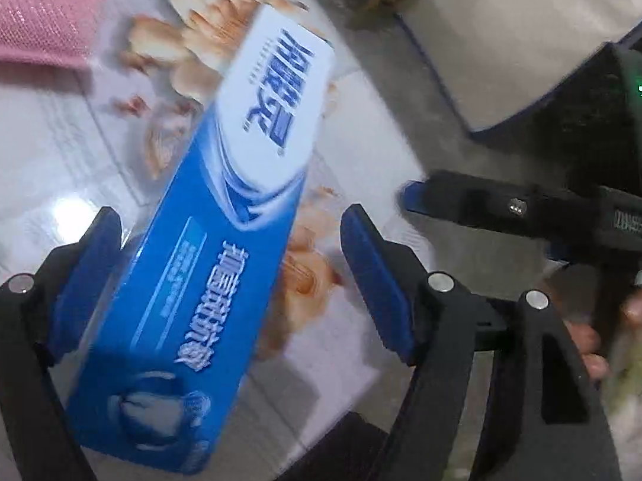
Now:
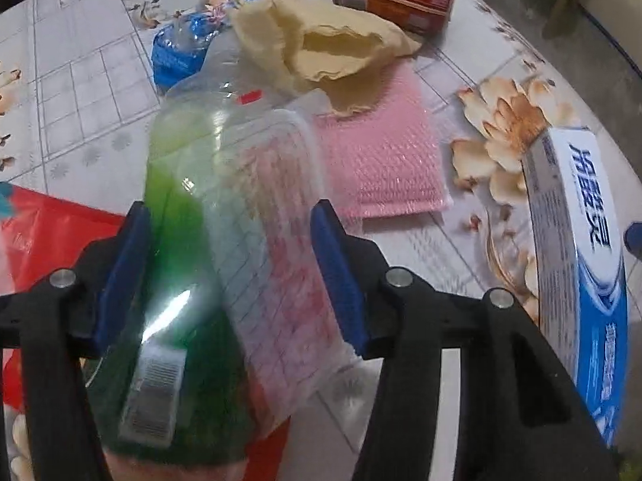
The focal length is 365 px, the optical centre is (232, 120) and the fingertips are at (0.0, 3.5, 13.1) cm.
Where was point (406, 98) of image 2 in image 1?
out of view
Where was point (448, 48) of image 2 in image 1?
out of view
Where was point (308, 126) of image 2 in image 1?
out of view
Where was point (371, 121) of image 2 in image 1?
out of view
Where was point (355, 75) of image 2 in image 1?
out of view
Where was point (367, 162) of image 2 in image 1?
out of view
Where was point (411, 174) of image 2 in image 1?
[53, 14]
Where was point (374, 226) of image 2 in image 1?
out of view
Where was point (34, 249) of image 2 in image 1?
out of view
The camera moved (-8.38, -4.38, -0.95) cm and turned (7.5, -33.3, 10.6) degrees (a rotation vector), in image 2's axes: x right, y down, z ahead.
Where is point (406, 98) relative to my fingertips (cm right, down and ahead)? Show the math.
In image 1: out of view, so can't triangulate
Estimated depth ≈ 18.6 cm
Right of the camera ≈ 9.7 cm
Down from the camera ≈ -1.2 cm
Offset = (right, down, depth) − fingertips = (9.7, -1.2, 18.6) − (0.0, 3.5, 13.1) = (9.7, -4.7, 5.5) cm
Between the fingers? no
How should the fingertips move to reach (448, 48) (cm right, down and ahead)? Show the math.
In image 1: out of view, so can't triangulate
Estimated depth ≈ 24.4 cm
Right of the camera ≈ 16.8 cm
Down from the camera ≈ -5.6 cm
Offset = (right, down, depth) − fingertips = (16.8, -5.6, 24.4) − (0.0, 3.5, 13.1) = (16.8, -9.1, 11.3) cm
Between the fingers? no
